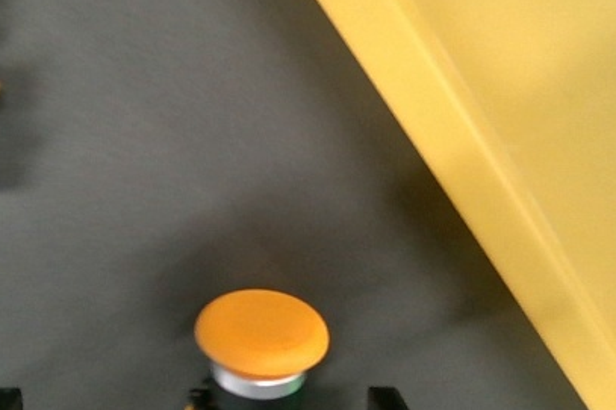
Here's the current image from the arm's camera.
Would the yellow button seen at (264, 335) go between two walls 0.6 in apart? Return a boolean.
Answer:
false
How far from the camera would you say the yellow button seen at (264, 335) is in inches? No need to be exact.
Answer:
Its depth is about 7 in.
